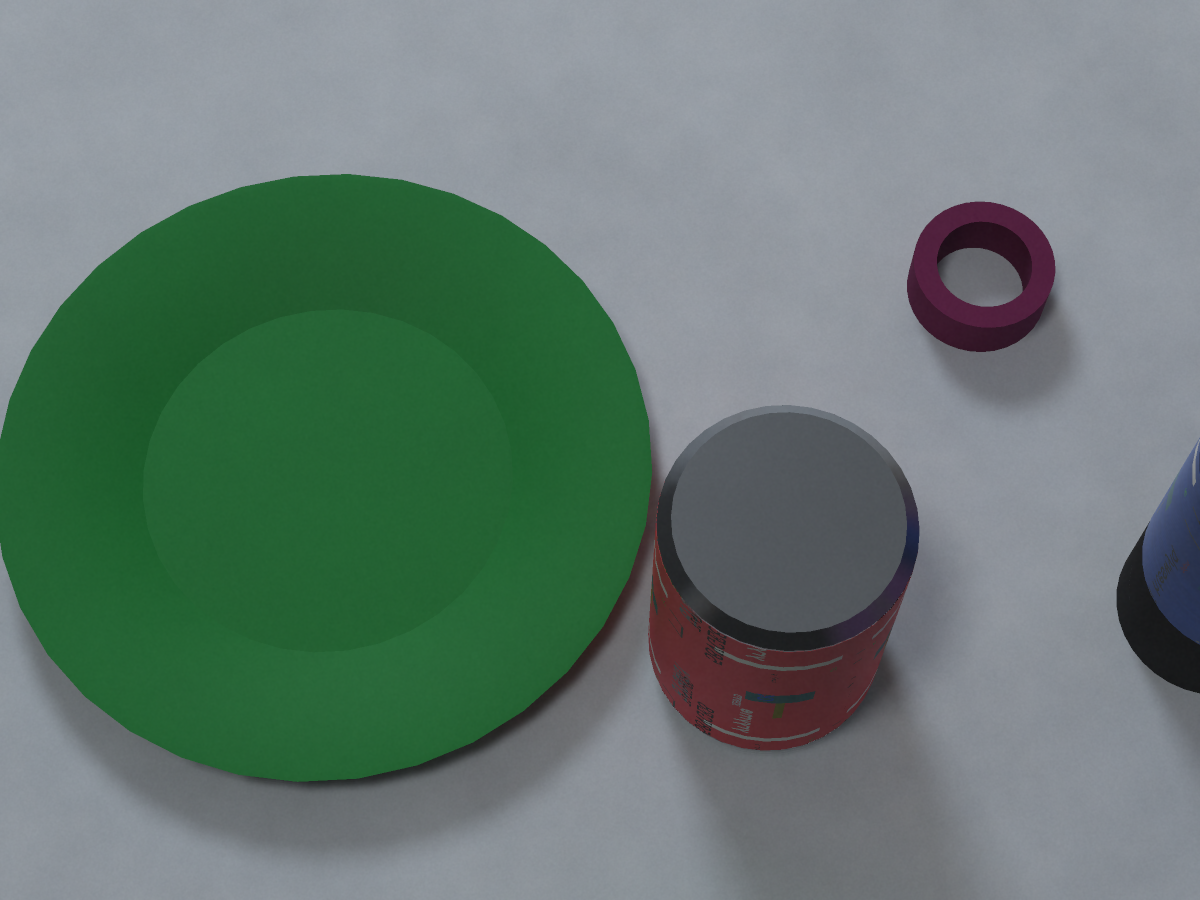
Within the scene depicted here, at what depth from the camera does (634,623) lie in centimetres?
77.0

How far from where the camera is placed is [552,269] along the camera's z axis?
801 mm

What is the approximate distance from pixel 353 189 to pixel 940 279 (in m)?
0.20

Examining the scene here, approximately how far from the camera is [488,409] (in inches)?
31.28

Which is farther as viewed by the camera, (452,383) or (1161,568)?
(452,383)

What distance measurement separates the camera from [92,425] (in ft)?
2.57

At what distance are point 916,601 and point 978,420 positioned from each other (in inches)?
2.69

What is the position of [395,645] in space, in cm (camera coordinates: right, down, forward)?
(-6.5, 6.2, 76.1)

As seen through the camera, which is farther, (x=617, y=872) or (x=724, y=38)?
(x=724, y=38)

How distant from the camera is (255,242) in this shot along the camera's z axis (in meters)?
0.81

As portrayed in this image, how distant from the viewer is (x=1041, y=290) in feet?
2.61

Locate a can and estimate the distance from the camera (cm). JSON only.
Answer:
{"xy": [778, 574], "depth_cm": 66.0}

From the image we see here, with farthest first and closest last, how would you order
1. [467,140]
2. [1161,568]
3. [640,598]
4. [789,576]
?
[467,140] → [640,598] → [1161,568] → [789,576]

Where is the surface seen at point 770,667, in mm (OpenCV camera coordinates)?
(48, 61, 670)

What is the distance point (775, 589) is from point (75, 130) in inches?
13.07

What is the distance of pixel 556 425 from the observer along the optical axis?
78.6 cm

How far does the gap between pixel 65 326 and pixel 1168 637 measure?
371mm

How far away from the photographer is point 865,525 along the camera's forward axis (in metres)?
0.67
